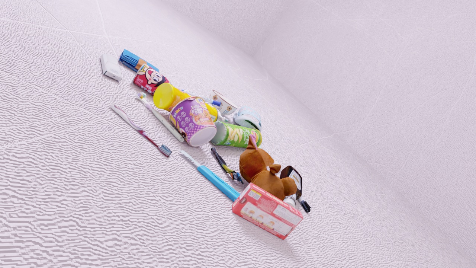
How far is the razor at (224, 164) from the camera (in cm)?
91.0
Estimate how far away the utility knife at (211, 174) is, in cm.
81.4
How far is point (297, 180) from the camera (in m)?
0.991
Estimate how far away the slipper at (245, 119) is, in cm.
127.7
